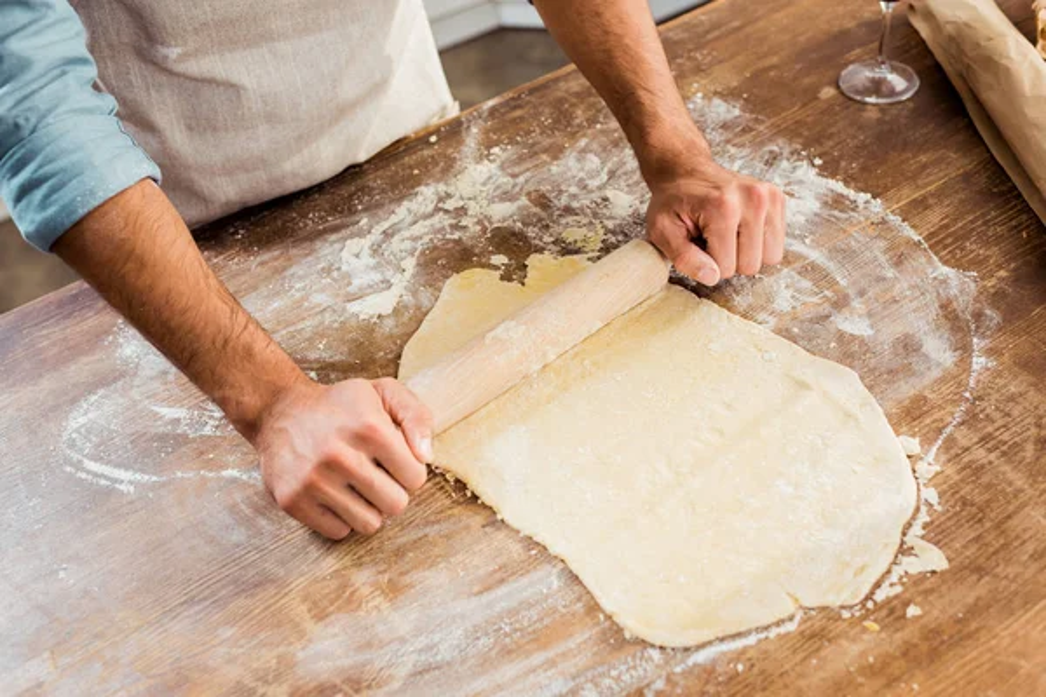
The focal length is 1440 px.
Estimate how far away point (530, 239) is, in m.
1.167
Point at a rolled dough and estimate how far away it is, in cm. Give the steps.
Pixel: (679, 462)
Endpoints: (407, 347), (895, 549)
Apparent size = sqrt((895 - 407)**2 + (549 - 347)**2) = 528 px
Physical size ~ 35.9 cm
Depth = focal length * physical size / apparent size = 1440 * 35.9 / 528 = 97.9 cm
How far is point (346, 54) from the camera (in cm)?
119.8
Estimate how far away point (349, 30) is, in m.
1.191
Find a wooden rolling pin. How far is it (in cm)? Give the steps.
Pixel: (539, 331)
Endpoints: (427, 405), (665, 258)
Apparent size = sqrt((665 - 427)**2 + (405 - 258)**2) = 280 px
Physical size ~ 20.0 cm
Depth = focal length * physical size / apparent size = 1440 * 20.0 / 280 = 102.9 cm
